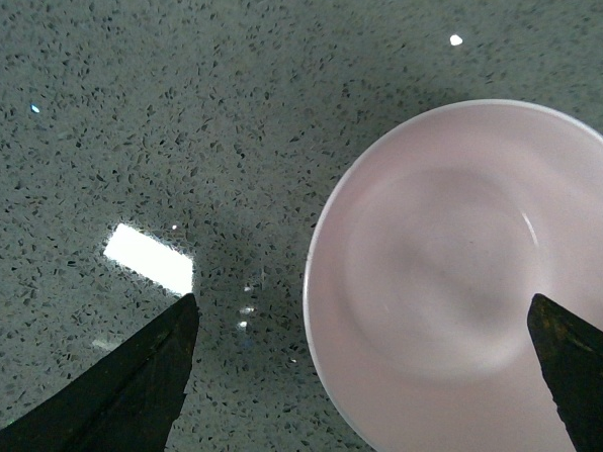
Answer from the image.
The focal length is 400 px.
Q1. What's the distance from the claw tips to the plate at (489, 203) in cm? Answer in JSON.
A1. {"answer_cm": 9.2}

